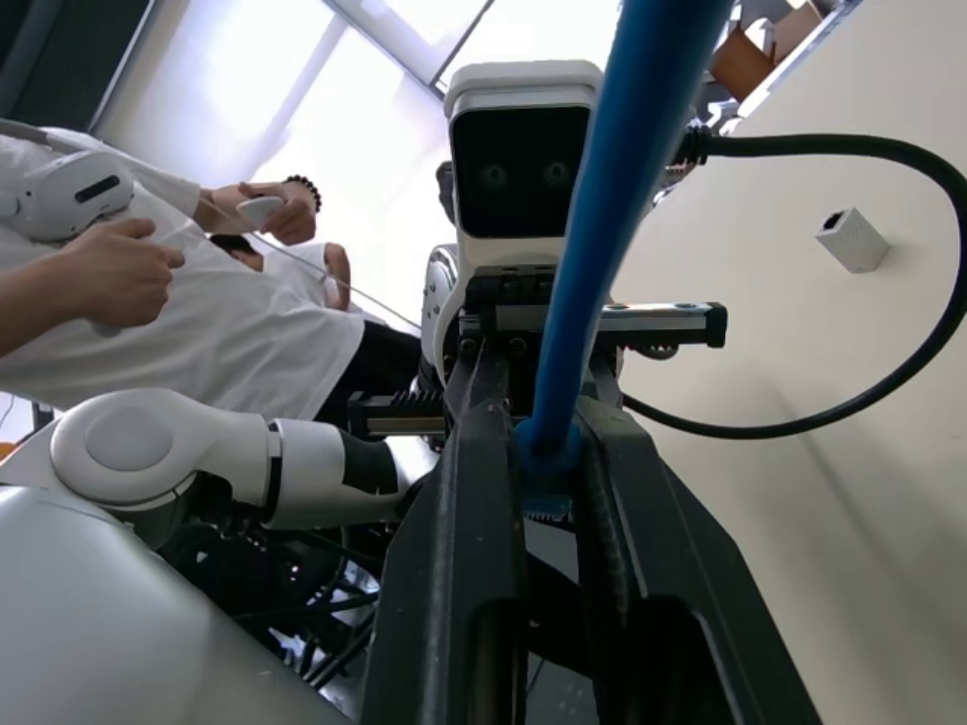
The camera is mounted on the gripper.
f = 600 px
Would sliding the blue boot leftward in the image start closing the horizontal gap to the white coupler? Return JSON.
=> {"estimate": "no"}
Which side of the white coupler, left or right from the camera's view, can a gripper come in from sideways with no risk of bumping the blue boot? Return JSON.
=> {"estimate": "right"}
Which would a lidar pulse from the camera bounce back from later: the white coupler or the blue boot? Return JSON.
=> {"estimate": "the white coupler"}
